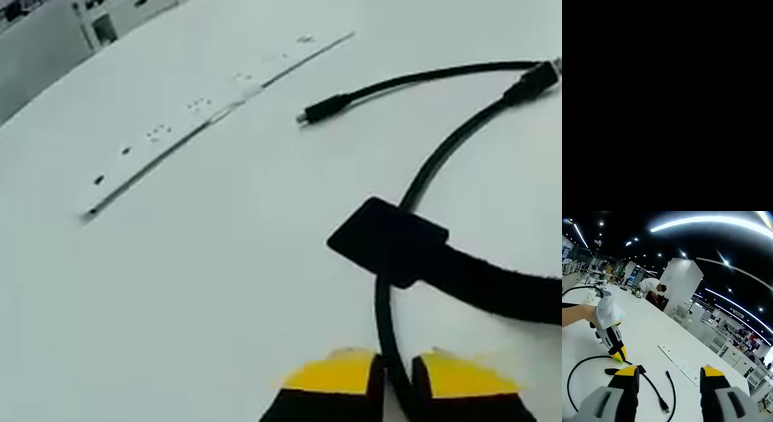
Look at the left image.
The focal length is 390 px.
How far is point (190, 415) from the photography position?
5.42 inches

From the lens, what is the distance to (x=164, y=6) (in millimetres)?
1902

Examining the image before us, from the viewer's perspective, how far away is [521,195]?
0.499 ft

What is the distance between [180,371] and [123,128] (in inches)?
10.55

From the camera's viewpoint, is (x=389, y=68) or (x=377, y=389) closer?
(x=377, y=389)

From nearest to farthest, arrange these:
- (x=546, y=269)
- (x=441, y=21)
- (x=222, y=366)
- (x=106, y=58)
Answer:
(x=546, y=269) < (x=222, y=366) < (x=441, y=21) < (x=106, y=58)

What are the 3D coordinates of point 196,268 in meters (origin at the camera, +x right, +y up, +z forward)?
(-0.043, -0.029, 0.192)

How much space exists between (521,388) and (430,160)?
0.121m

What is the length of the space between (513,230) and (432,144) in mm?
73

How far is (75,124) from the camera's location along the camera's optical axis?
42.4 cm

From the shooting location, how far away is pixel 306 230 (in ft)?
0.606

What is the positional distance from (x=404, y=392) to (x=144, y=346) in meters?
0.119

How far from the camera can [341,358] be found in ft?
0.325

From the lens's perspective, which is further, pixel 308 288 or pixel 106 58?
pixel 106 58

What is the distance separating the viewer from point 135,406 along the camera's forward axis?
147 millimetres

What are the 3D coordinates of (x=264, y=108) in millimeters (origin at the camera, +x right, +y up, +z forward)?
(-14, 76, 284)

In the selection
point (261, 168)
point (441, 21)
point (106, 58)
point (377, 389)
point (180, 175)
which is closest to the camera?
point (377, 389)

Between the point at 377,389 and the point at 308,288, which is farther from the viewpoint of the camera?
the point at 308,288

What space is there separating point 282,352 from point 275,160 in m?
0.121

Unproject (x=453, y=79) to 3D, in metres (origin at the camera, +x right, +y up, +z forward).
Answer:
(0.117, 0.092, 0.235)

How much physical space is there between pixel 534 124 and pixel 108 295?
0.858 ft

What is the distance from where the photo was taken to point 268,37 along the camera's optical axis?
1.309 ft

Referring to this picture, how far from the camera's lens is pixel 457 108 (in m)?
0.211
